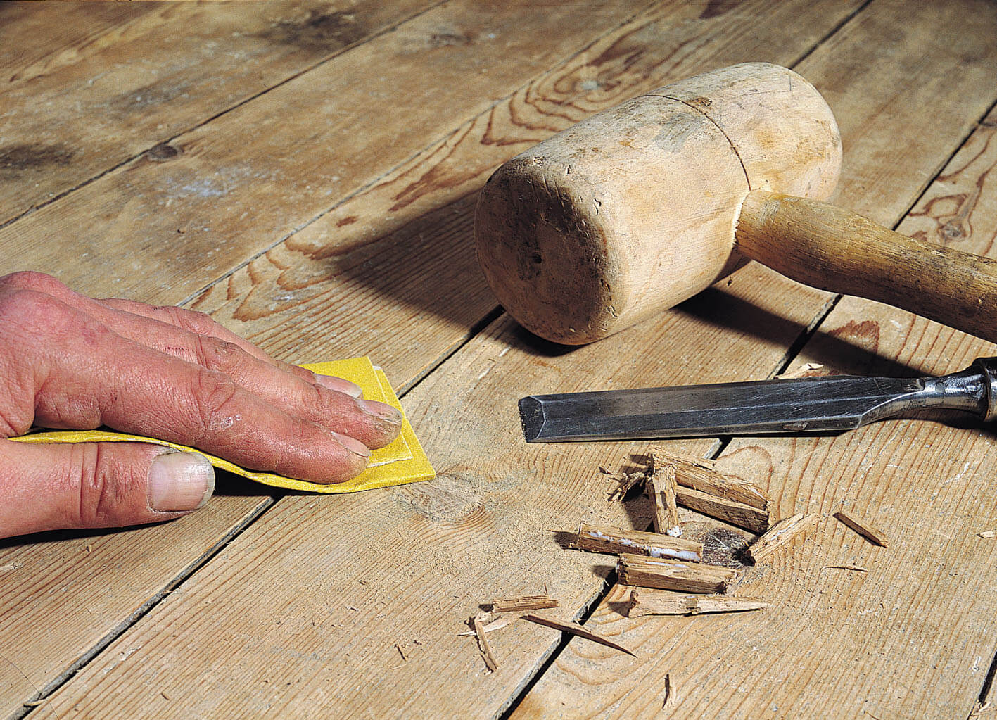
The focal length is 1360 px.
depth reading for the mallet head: 40.9 cm
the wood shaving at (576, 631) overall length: 3.0 cm
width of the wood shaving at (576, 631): 0.3 cm
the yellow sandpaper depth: 38.4 cm
